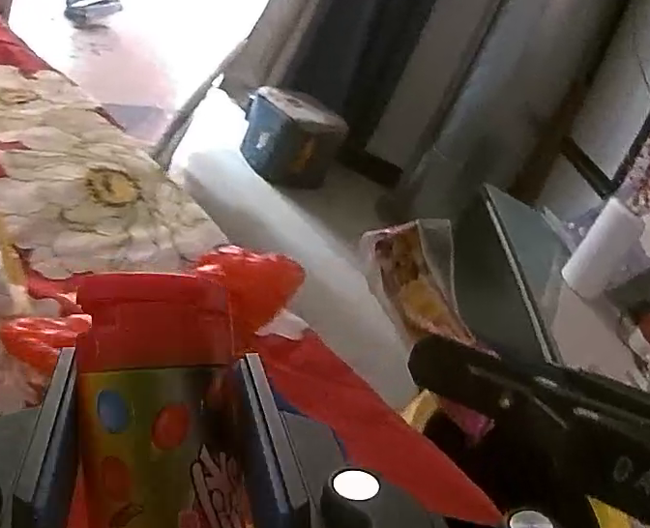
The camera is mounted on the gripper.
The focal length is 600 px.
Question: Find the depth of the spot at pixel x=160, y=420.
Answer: roughly 9.3 cm

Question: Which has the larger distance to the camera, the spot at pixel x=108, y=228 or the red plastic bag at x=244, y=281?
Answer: the spot at pixel x=108, y=228

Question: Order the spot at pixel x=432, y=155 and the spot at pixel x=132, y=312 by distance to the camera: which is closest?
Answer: the spot at pixel x=132, y=312

